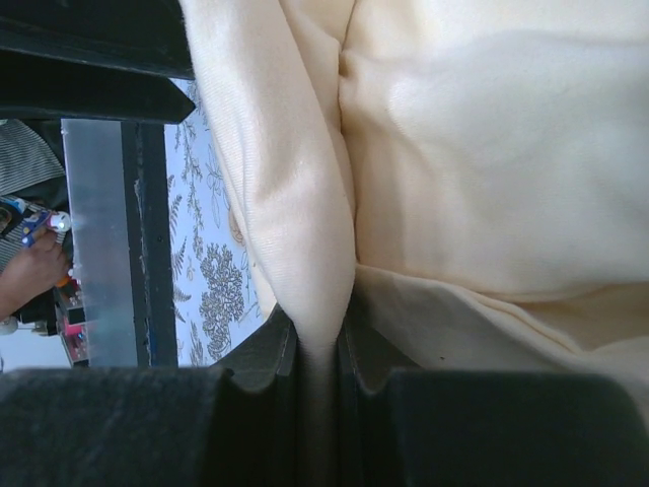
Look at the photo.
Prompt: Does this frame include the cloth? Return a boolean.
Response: true

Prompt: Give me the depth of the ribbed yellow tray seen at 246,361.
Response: I can't find the ribbed yellow tray in this picture.

